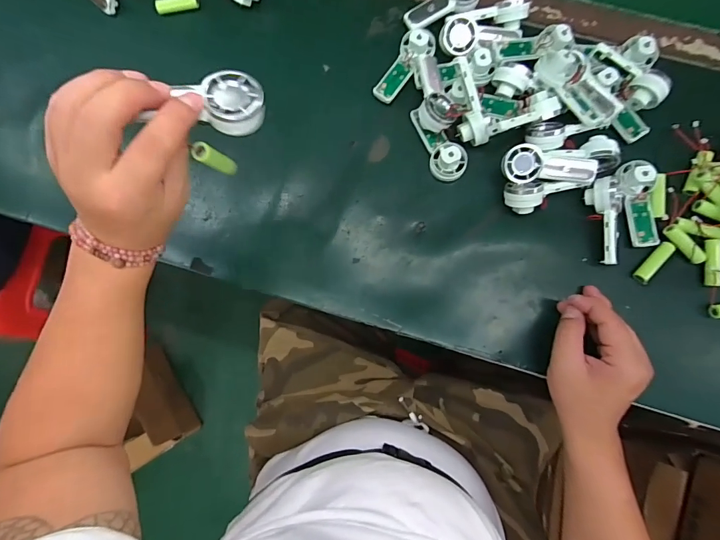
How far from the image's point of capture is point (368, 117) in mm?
469

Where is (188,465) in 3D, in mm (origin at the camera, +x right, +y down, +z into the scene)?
(-479, 545, 1114)

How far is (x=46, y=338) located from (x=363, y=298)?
0.945ft

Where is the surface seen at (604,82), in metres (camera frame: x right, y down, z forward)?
(0.265, -0.203, 0.432)

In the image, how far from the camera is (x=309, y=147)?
47.3 centimetres

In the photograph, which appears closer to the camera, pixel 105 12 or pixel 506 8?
pixel 506 8

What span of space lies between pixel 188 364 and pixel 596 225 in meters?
1.111

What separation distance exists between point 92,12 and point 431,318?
0.564 metres

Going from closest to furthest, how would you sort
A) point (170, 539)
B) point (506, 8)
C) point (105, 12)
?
point (506, 8), point (105, 12), point (170, 539)

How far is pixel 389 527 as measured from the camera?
0.341 metres

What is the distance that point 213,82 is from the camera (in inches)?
10.78

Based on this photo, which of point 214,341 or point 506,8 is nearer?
point 506,8

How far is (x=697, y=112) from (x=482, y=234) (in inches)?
10.33

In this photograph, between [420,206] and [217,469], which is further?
[217,469]

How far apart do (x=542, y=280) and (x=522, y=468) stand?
0.806 ft

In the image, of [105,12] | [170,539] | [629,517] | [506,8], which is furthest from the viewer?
[170,539]

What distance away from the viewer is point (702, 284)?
1.404 ft

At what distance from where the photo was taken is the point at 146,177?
0.252m

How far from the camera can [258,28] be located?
19.57 inches

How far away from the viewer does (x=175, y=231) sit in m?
0.459

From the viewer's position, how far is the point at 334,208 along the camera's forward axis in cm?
46.2

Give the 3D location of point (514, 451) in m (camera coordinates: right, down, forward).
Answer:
(0.196, 0.231, 0.508)

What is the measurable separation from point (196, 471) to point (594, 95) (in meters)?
1.237
